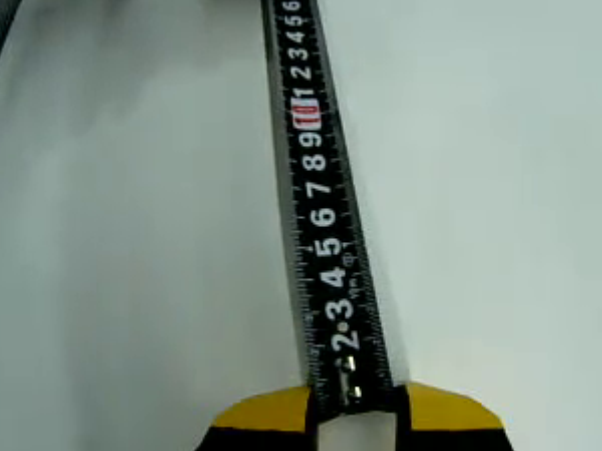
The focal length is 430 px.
**Question:** distance from camera to point column 304, row 225 (cm)?
**Answer:** From where the picture was taken, point column 304, row 225 is about 12.9cm away.

**Question:** distance from camera to point column 518, row 287 (cm)?
**Answer:** From where the picture was taken, point column 518, row 287 is about 13.0cm away.

**Question:** distance from camera to point column 159, row 173 (cm)?
**Answer:** From where the picture was taken, point column 159, row 173 is about 16.1cm away.

**Question:** distance from camera to point column 245, row 13 (cm)?
**Answer:** From where the picture was taken, point column 245, row 13 is about 17.8cm away.

